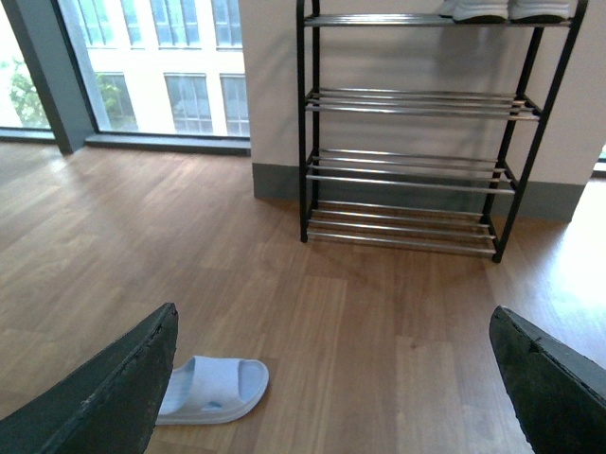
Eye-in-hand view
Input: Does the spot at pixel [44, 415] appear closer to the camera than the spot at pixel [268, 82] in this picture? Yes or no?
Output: yes
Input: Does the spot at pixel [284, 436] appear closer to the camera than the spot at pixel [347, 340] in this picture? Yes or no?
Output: yes
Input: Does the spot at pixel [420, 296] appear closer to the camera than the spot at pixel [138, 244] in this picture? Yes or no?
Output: yes
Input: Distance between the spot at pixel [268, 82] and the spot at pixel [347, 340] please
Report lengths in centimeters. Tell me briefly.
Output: Approximately 73.4 centimetres.
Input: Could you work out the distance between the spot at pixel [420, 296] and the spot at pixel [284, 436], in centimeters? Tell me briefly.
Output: 41.8 centimetres
